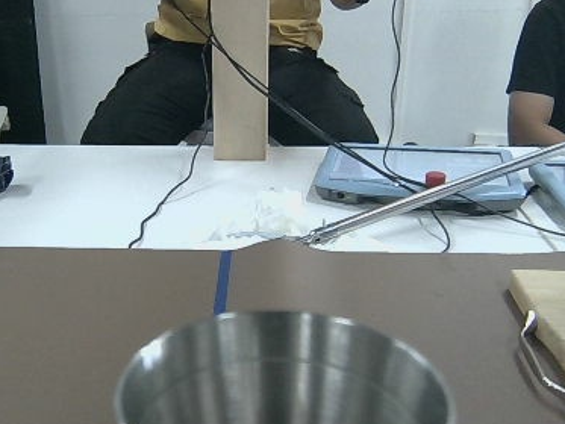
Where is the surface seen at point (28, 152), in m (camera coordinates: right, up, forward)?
(-0.476, 0.112, 1.283)

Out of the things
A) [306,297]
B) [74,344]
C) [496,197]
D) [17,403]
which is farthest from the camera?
[496,197]

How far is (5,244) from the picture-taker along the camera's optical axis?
90.3 cm

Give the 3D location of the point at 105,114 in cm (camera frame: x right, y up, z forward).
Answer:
(-36.2, 20.1, 141.8)

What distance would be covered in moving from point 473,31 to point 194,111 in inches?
53.35

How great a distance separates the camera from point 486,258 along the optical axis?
2.143 feet

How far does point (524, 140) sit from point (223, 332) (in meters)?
1.512

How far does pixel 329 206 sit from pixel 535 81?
84.9 centimetres

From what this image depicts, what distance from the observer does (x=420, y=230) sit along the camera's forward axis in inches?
38.58

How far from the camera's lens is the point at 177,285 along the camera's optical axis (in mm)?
591

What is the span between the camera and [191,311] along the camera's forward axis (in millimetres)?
552

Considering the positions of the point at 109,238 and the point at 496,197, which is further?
the point at 496,197

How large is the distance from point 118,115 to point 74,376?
3.308 feet

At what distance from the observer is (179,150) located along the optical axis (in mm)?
1306

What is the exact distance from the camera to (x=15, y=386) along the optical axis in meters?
0.454

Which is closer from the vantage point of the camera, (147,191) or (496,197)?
(496,197)

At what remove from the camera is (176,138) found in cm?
146.1

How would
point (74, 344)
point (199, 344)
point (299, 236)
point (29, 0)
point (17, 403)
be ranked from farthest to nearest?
1. point (29, 0)
2. point (299, 236)
3. point (74, 344)
4. point (17, 403)
5. point (199, 344)

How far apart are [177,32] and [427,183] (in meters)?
0.832

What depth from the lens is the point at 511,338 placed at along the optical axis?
0.531m

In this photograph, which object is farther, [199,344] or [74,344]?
[74,344]

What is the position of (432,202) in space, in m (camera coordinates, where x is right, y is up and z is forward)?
(0.213, 0.014, 1.036)

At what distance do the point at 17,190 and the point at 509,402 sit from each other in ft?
2.833
